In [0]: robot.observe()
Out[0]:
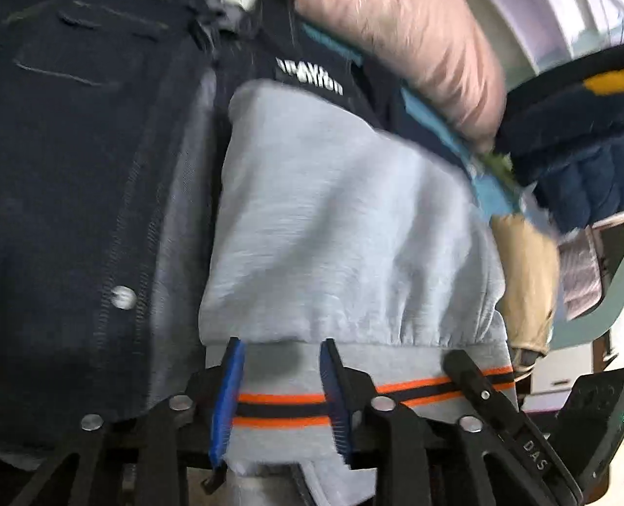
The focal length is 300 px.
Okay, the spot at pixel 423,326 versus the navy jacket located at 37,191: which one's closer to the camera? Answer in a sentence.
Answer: Depth-wise, of the spot at pixel 423,326 and the navy jacket located at 37,191, the nearer is the navy jacket located at 37,191.
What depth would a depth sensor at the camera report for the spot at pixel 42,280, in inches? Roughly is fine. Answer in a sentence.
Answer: The z-distance from the camera to the spot at pixel 42,280 is 4 inches.
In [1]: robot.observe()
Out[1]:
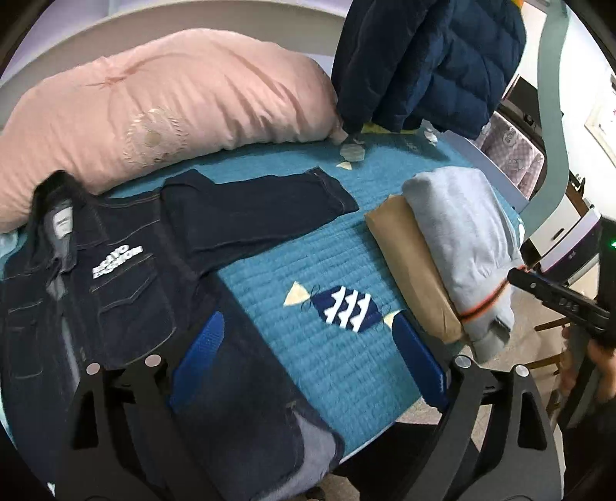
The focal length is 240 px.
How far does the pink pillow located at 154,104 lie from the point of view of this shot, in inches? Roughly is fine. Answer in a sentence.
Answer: The range from the camera to the pink pillow located at 154,104 is 11 inches.
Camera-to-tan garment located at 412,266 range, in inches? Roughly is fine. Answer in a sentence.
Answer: In this image, the depth of the tan garment located at 412,266 is roughly 13 inches.
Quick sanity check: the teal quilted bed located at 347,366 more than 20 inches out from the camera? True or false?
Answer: False
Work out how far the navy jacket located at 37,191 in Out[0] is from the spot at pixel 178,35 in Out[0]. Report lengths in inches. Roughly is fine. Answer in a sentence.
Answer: The distance from the navy jacket located at 37,191 in Out[0] to the spot at pixel 178,35 in Out[0] is 9 inches.
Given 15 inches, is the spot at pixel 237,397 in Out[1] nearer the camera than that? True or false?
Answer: True
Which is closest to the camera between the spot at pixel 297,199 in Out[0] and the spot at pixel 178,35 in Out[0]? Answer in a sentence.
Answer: Of the spot at pixel 297,199 in Out[0] and the spot at pixel 178,35 in Out[0], the lower depth value goes to the spot at pixel 297,199 in Out[0].
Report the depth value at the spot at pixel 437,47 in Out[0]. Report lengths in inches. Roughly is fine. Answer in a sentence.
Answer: Seen from the camera, the spot at pixel 437,47 in Out[0] lies at a depth of 17 inches.
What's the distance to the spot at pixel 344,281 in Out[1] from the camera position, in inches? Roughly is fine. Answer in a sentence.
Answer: From where the picture was taken, the spot at pixel 344,281 in Out[1] is about 14 inches away.
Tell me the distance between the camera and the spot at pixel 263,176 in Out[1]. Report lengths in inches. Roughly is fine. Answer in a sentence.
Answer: Seen from the camera, the spot at pixel 263,176 in Out[1] lies at a depth of 17 inches.
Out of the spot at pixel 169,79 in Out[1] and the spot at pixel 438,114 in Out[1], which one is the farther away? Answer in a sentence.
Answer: Between the spot at pixel 438,114 in Out[1] and the spot at pixel 169,79 in Out[1], the one that lies farther from the camera is the spot at pixel 438,114 in Out[1].
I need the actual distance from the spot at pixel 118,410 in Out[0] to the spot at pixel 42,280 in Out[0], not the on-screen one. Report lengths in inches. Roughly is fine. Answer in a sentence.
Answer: The vector from the spot at pixel 118,410 in Out[0] to the spot at pixel 42,280 in Out[0] has a length of 3 inches.
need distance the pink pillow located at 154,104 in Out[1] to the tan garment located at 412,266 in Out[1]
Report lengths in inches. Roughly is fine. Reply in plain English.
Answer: Straight-line distance, the pink pillow located at 154,104 in Out[1] to the tan garment located at 412,266 in Out[1]: 20 inches.
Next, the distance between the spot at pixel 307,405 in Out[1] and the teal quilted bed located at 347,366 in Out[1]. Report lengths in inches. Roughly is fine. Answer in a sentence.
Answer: The vector from the spot at pixel 307,405 in Out[1] to the teal quilted bed located at 347,366 in Out[1] has a length of 3 inches.
